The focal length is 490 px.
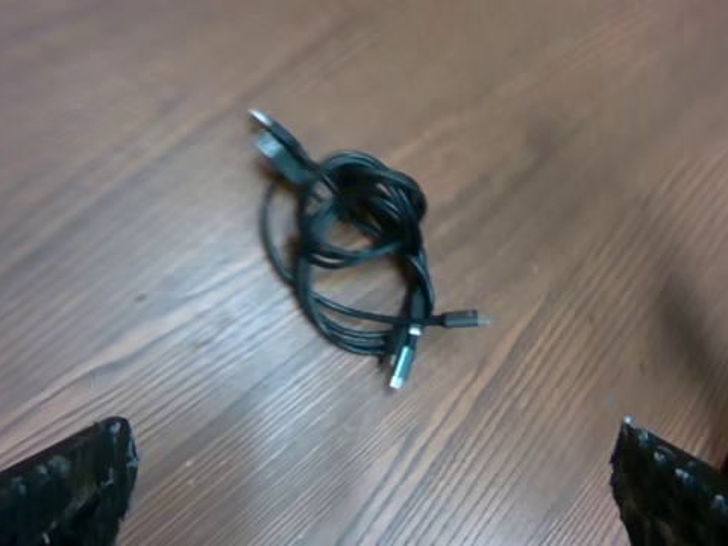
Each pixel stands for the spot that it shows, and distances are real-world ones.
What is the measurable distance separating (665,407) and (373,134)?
0.32 metres

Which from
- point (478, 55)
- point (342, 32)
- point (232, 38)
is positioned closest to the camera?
point (232, 38)

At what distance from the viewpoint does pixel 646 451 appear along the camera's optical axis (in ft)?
0.27

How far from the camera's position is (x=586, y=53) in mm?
476

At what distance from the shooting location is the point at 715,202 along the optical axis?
0.47 meters

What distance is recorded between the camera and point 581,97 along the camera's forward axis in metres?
0.46

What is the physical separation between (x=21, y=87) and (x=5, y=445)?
22.3cm

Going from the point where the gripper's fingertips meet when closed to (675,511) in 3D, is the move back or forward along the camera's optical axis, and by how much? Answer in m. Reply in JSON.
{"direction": "back", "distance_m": 0.019}

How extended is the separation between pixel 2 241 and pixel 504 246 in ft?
1.12

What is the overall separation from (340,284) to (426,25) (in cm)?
25.3

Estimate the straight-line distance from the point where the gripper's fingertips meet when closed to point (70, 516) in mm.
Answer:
52

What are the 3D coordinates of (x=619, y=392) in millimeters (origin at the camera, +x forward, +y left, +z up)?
(382, -203, -95)

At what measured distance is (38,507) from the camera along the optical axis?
70mm

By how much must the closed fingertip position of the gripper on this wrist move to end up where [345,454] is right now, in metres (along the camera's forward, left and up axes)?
(0.222, 0.015, -0.083)

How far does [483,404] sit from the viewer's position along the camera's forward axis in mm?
350

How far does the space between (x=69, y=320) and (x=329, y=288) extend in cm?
16.0

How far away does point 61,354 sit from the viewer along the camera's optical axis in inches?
11.50

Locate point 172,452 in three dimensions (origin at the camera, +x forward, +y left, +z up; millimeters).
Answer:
(293, 113, -106)

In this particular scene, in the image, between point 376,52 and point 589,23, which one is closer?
point 376,52

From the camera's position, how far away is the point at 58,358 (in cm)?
29.1

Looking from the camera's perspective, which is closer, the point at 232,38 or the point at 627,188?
the point at 232,38

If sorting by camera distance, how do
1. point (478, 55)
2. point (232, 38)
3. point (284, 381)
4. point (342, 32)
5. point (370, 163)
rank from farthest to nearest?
1. point (478, 55)
2. point (342, 32)
3. point (232, 38)
4. point (284, 381)
5. point (370, 163)

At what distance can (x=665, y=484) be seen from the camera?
0.08 metres

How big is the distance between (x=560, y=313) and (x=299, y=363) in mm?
211

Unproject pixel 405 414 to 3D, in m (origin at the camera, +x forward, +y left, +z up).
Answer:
(0.334, -0.029, -0.096)

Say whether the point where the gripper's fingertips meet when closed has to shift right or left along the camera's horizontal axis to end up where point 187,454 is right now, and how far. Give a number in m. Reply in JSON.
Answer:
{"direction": "left", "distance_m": 0.107}

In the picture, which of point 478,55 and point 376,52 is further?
point 478,55
